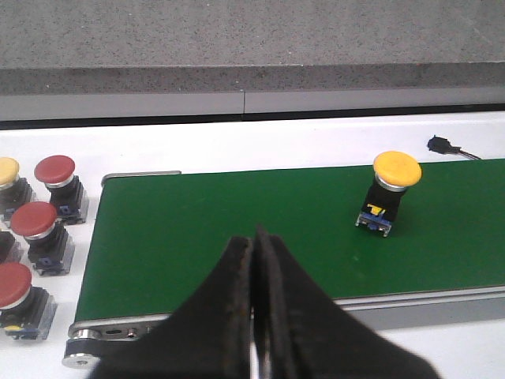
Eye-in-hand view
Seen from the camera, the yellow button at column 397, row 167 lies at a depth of 33 cm.
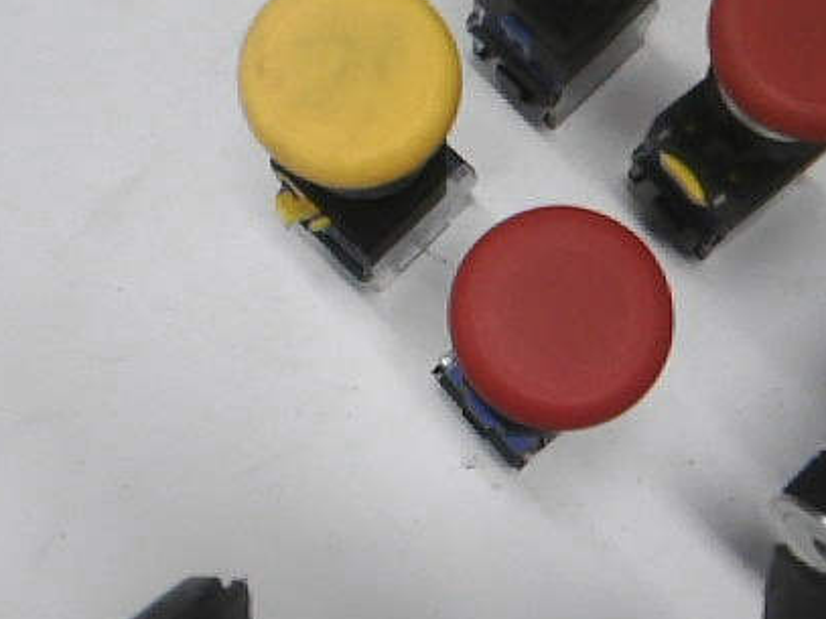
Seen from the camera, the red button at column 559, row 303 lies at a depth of 17 cm.
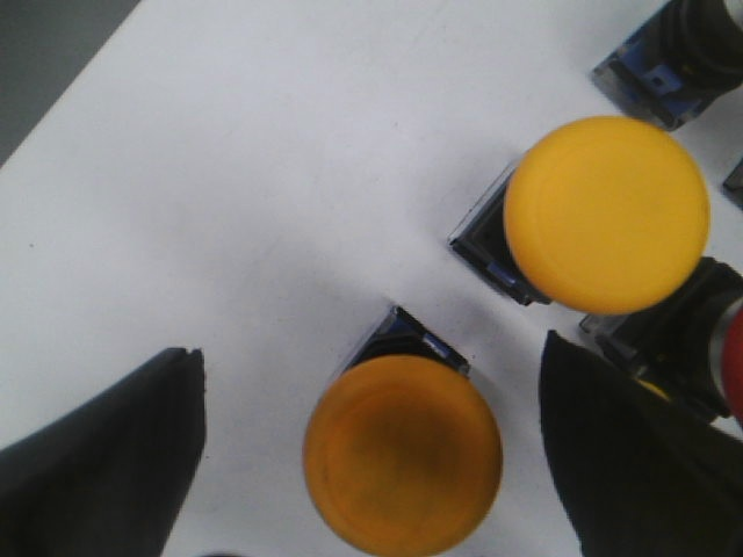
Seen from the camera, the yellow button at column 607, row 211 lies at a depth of 11 cm.
